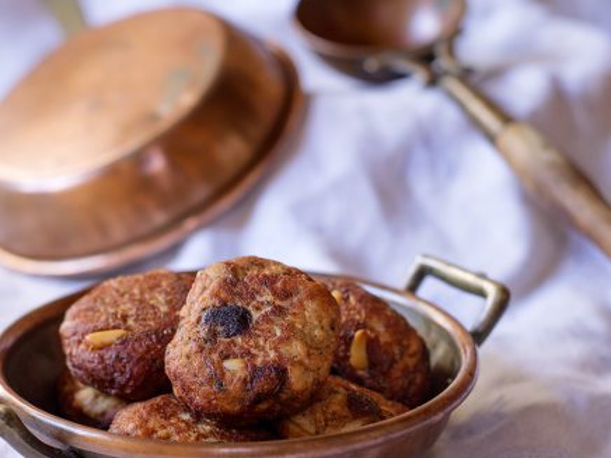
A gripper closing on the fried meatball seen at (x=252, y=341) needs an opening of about 52 millimetres.
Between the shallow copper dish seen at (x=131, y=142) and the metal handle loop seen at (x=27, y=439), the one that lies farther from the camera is the shallow copper dish.
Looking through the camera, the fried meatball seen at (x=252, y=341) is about 431 millimetres away.
